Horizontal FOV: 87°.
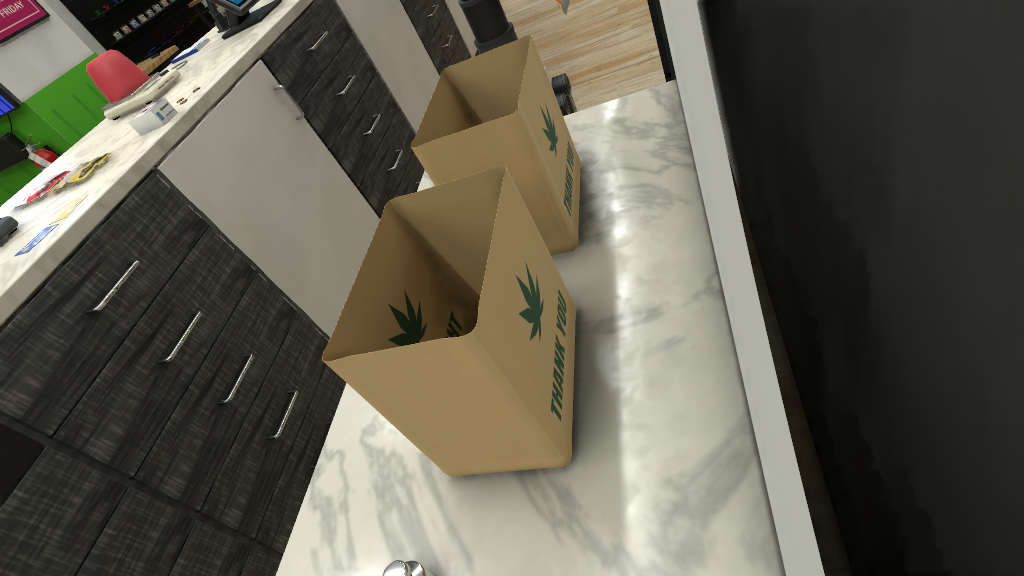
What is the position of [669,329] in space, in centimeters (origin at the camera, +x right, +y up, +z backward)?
(14.3, -3.8, -49.1)

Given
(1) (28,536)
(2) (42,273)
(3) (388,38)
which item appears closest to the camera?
(1) (28,536)

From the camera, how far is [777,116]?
0.77 meters

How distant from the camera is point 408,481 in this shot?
0.49 metres

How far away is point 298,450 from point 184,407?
36.6cm

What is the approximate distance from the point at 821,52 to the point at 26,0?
4.07 metres

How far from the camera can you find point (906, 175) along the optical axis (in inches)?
13.46

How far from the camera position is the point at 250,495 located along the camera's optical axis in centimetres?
134.0

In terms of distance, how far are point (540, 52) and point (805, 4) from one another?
3.18m

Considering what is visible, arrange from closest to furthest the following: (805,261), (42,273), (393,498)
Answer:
(393,498)
(805,261)
(42,273)

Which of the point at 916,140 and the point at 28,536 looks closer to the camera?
the point at 916,140

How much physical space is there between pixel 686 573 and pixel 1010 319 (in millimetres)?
234

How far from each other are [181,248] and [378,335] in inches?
44.10

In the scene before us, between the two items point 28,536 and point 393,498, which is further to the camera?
point 28,536

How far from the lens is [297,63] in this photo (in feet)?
6.05

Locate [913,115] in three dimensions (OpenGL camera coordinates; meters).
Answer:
(0.232, 0.100, -0.312)

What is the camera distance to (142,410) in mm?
1142

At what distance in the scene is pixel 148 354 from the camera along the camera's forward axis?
46.35 inches

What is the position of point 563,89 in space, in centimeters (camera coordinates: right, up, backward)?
(21.5, 82.9, -225.6)

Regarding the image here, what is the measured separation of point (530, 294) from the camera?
43.2cm

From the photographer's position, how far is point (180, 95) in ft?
5.19

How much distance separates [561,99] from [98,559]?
1.94 metres

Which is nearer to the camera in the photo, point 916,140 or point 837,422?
point 916,140
